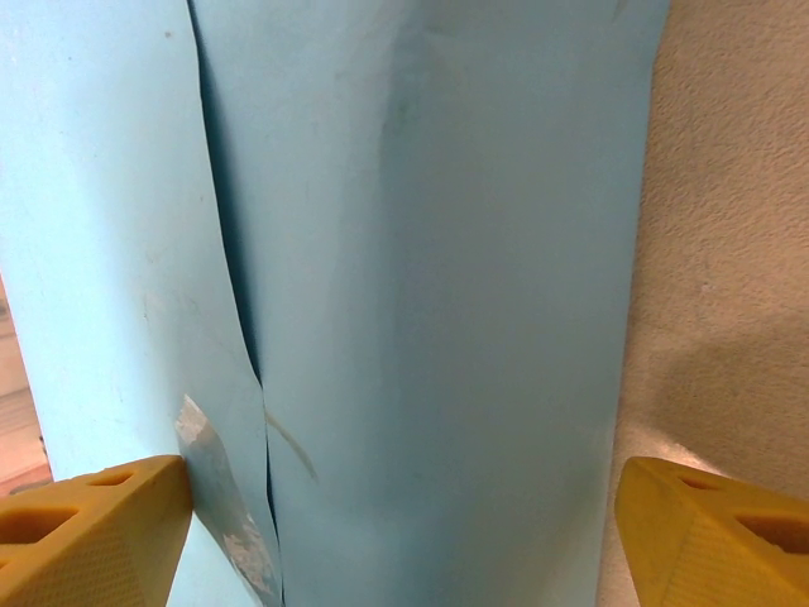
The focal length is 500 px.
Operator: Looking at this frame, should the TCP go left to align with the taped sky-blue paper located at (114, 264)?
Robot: Yes.
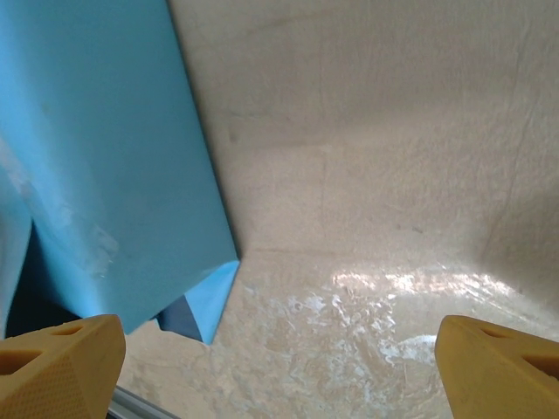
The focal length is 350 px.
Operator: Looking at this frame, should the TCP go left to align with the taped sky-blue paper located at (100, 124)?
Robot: Yes.
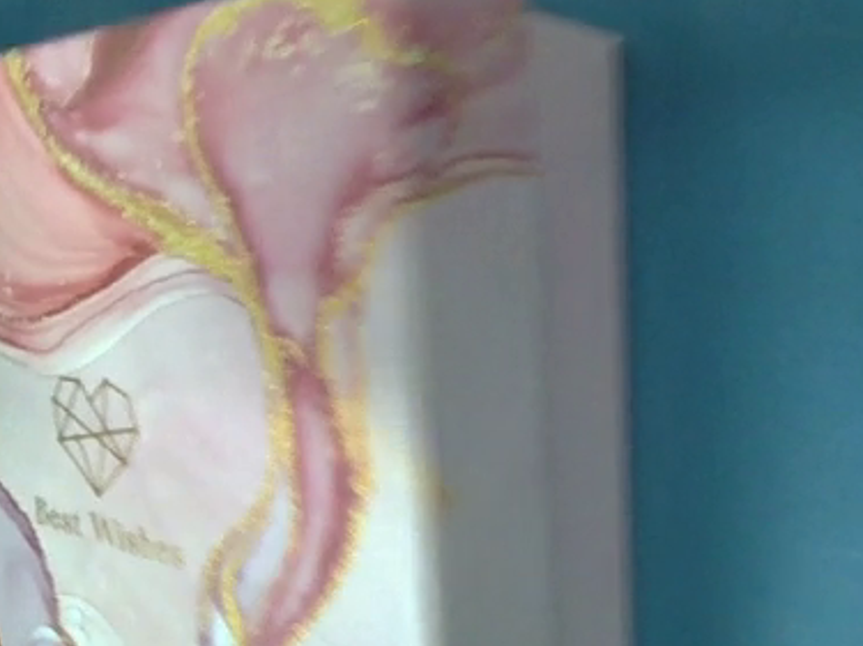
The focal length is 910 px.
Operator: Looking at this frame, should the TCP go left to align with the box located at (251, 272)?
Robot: Yes.
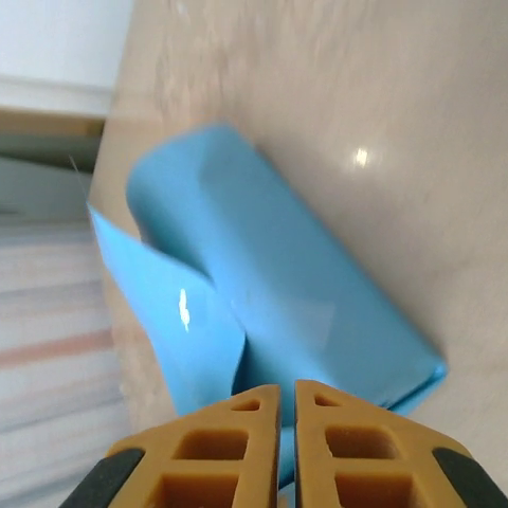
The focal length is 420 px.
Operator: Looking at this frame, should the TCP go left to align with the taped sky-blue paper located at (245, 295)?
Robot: Yes.
